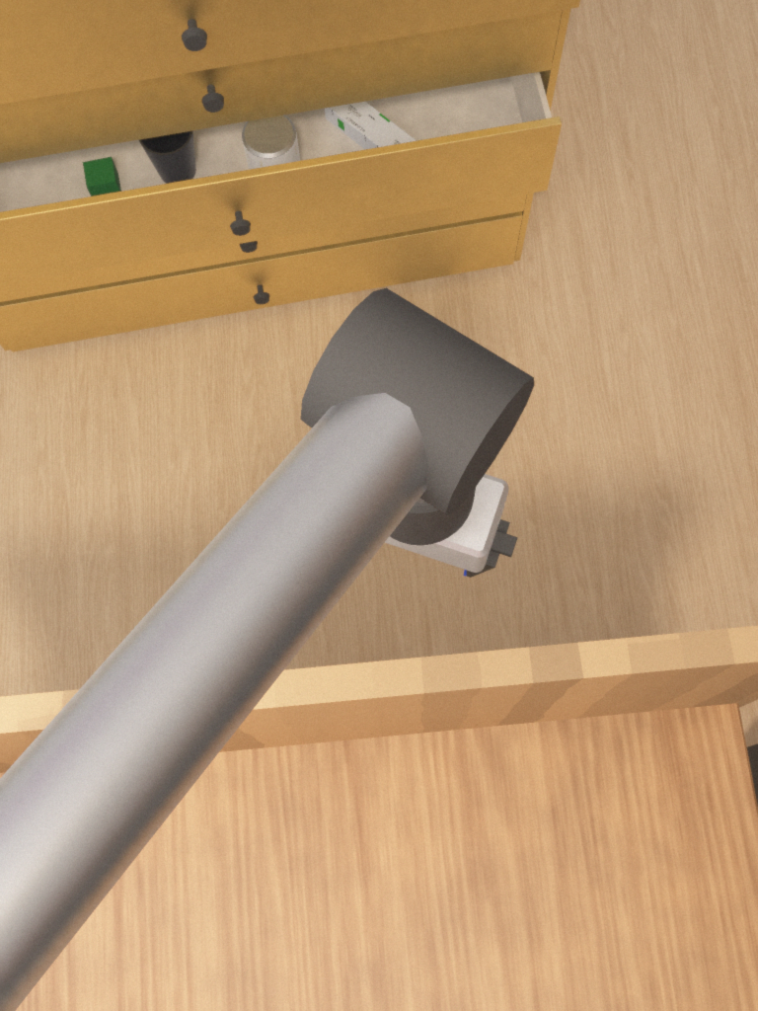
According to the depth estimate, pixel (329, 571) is 0.408 m from the camera.
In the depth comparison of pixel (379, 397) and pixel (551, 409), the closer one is pixel (379, 397).
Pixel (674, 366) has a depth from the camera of 1.913 m.
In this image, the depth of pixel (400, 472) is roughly 0.429 m.
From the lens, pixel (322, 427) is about 0.437 m away.
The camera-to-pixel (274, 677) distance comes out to 0.400 m.
